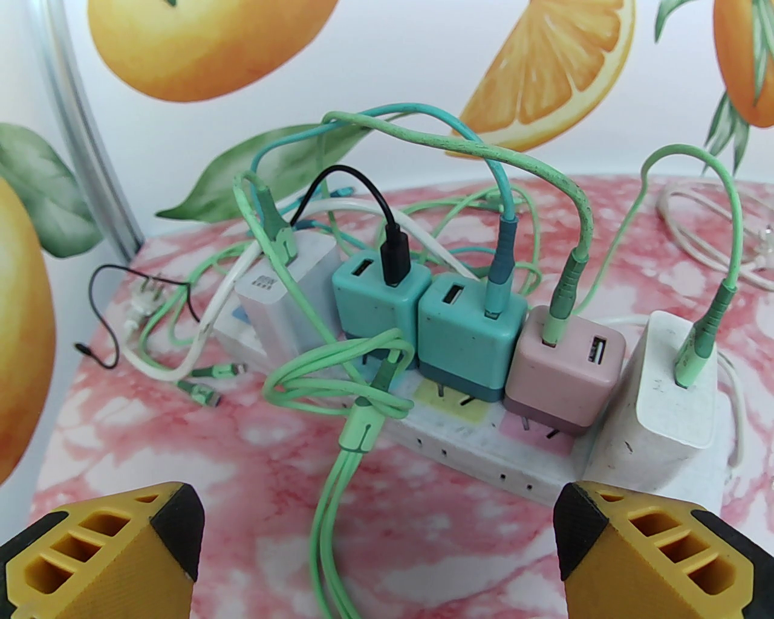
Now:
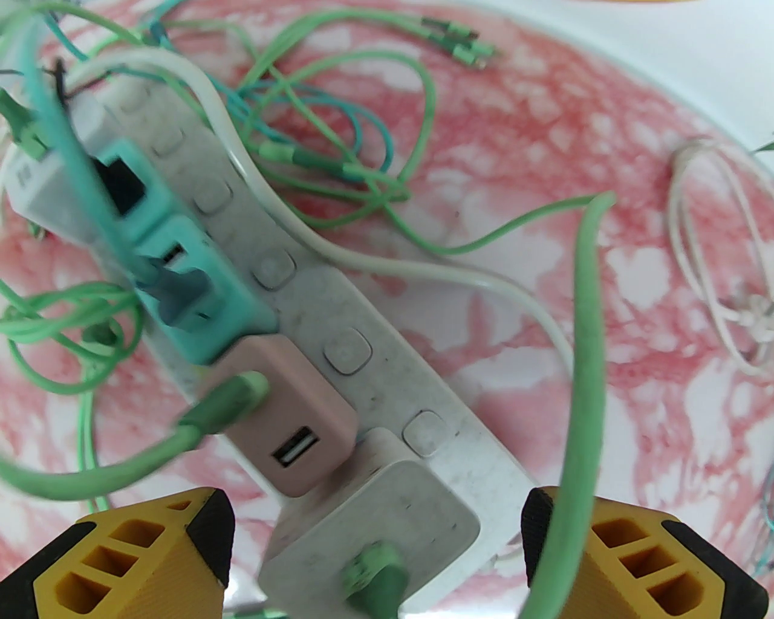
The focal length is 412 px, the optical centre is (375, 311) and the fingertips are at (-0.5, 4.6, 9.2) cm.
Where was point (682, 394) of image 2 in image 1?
[756, 327]
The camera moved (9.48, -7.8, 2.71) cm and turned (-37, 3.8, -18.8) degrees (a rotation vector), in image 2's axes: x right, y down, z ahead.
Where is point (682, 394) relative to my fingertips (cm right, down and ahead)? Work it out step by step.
Same point in image 1: (756, 327)
Lens distortion: too large to triangulate
Estimated depth ~ 18.4 cm
Right of the camera ~ 18.3 cm
Down from the camera ~ 5.0 cm
Offset = (right, down, depth) - fingertips = (18.3, 5.0, 18.4) - (-0.5, 4.6, 9.2) = (18.8, 0.4, 9.2) cm
Would the fingertips close on that exact spot? no
